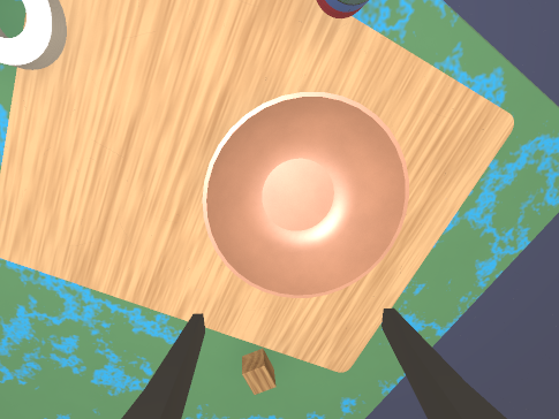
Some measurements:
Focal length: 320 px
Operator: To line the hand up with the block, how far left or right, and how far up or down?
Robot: 2.4 cm to the left, 12.9 cm down
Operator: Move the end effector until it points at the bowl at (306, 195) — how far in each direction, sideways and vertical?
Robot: 1.9 cm to the right, 4.7 cm up
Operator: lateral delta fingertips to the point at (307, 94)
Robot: 1.1 cm to the right
